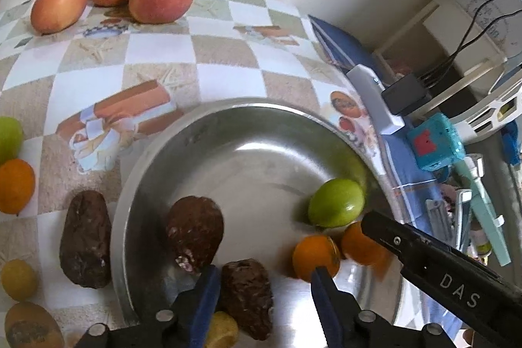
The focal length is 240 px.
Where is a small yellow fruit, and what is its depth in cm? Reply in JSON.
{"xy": [222, 332], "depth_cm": 12.0}
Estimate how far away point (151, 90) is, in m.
0.159
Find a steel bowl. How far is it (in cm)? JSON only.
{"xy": [259, 117], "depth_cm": 17.5}
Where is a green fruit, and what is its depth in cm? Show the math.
Pixel: (336, 202)
Edge pixels: (336, 178), (336, 227)
Size in pixels = 227 - 178 = 49 px
True size ≈ 3.9 cm
Distance = focal length * true size / size in pixels = 240 * 3.9 / 49 = 19.1 cm
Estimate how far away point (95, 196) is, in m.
0.112
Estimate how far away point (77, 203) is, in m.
0.106
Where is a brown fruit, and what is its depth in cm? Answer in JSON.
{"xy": [85, 240], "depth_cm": 9.5}
